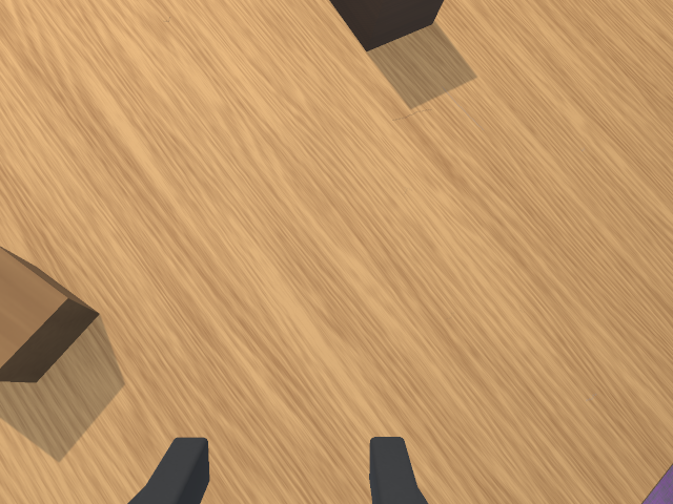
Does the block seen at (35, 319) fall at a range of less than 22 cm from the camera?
yes
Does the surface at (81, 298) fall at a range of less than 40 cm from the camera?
yes
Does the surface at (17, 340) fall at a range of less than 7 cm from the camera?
no
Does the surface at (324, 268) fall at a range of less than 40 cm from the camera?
yes
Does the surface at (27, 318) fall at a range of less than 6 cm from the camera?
no
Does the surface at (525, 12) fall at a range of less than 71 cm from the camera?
yes
